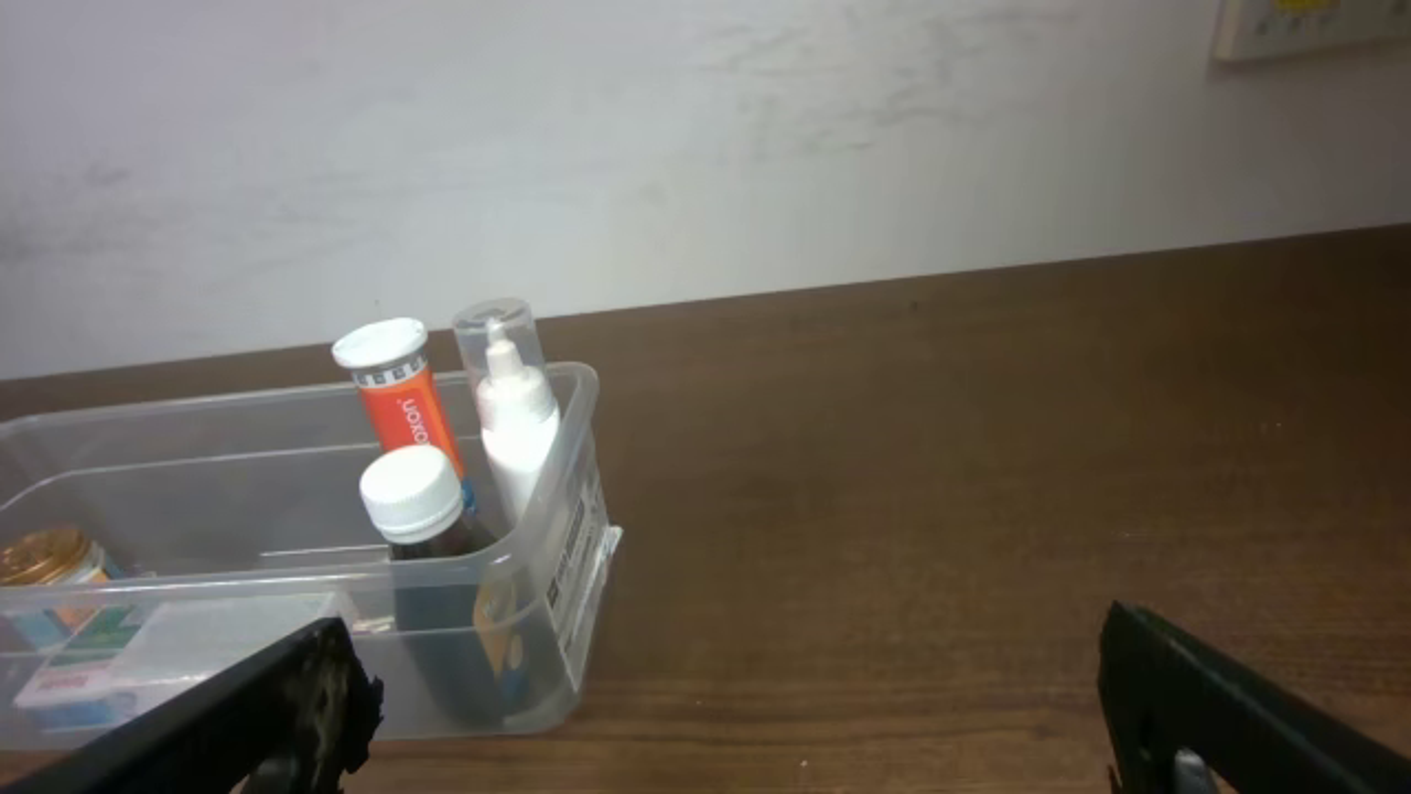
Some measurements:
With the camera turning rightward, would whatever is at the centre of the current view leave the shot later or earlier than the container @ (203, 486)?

later

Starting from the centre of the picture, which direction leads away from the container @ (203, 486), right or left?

right

